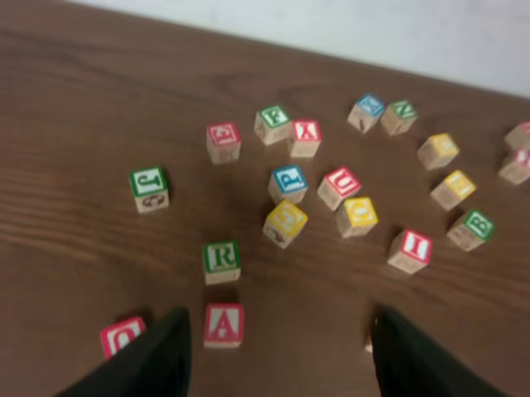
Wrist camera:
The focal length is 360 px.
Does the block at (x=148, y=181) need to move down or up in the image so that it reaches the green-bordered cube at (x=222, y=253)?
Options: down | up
down
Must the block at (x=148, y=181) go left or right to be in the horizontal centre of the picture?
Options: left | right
right
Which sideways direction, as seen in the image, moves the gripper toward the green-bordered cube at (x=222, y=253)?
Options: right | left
left
